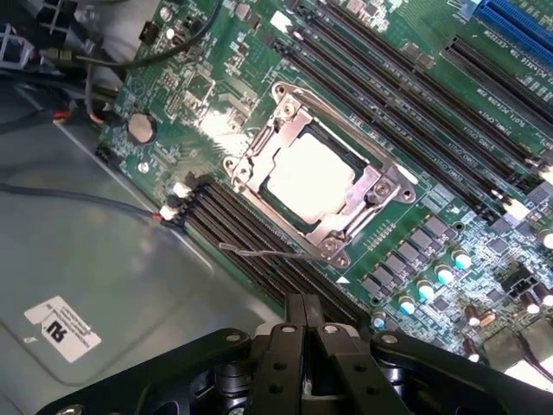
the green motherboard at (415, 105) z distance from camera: 175 mm
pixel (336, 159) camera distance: 191 mm
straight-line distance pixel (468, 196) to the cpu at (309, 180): 85 mm
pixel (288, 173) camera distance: 203 mm
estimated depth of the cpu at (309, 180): 199 mm
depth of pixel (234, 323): 215 mm
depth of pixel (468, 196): 176 mm
